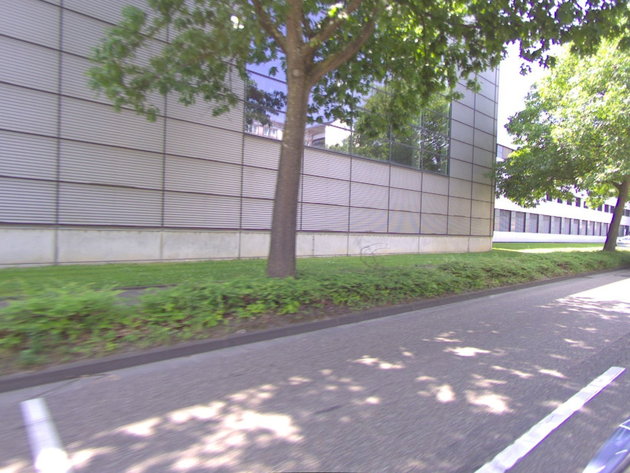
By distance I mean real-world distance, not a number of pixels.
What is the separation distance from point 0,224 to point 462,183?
22.0 metres

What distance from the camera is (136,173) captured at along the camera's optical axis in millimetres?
11645

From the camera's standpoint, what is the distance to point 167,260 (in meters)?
12.3

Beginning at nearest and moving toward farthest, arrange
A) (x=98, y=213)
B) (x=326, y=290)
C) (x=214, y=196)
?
(x=326, y=290) → (x=98, y=213) → (x=214, y=196)

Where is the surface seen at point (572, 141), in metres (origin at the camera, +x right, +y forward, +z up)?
(11.19, 16.83, 3.96)

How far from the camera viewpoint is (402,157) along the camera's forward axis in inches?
1158

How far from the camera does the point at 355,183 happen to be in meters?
17.7

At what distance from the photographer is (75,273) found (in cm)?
907

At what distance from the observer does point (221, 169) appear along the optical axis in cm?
1339

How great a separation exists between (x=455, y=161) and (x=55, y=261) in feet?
66.9

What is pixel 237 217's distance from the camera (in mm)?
13857

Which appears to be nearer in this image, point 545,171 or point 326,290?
point 326,290

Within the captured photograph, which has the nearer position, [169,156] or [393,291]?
[393,291]

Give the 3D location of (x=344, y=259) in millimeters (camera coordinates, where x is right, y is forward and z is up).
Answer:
(1136, 14844, -833)

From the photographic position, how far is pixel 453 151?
22.8m

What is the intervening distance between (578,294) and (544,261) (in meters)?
3.75

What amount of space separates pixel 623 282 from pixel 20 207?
17.6 metres

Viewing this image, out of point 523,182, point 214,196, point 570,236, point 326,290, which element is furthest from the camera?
point 570,236

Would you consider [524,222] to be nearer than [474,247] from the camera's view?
No

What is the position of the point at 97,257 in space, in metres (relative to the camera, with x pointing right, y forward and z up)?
(-6.13, 11.10, -0.56)

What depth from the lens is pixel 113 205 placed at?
1127 centimetres

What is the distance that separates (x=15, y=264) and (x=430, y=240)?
18.3m

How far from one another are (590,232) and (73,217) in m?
70.0
